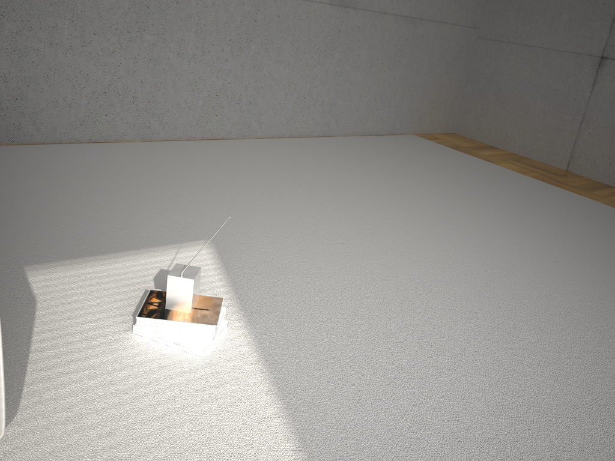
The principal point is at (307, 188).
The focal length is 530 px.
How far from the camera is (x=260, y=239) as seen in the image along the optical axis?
2672 mm

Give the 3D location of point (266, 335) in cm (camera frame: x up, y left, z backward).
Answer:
(-53, 15, -191)

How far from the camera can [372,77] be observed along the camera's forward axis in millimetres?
5167

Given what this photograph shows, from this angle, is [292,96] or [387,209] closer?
[387,209]

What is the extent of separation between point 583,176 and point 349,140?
88.6 inches

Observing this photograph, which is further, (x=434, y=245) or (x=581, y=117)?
(x=581, y=117)

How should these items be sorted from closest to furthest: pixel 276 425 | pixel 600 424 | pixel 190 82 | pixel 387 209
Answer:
pixel 276 425, pixel 600 424, pixel 387 209, pixel 190 82

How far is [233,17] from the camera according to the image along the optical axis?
4.12m

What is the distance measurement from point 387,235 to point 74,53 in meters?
2.39

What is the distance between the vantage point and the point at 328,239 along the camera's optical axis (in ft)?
9.17

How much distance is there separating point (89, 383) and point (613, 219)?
368cm

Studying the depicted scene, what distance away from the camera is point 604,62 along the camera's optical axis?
4.81m

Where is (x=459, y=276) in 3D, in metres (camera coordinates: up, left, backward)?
(-0.43, -0.74, -2.60)

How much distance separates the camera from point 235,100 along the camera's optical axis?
4.37 meters

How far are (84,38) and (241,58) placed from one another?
1205mm

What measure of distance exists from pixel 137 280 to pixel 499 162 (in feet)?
12.9

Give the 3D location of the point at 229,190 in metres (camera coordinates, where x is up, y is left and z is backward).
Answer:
(-0.02, 0.48, -3.28)

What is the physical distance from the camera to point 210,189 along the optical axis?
3.24 meters

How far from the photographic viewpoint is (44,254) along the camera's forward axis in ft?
7.28

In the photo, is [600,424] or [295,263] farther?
[295,263]

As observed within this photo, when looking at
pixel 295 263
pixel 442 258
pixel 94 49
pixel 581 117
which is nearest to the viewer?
pixel 295 263

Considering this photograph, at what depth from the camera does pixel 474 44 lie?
19.3 ft

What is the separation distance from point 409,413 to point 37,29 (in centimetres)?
317
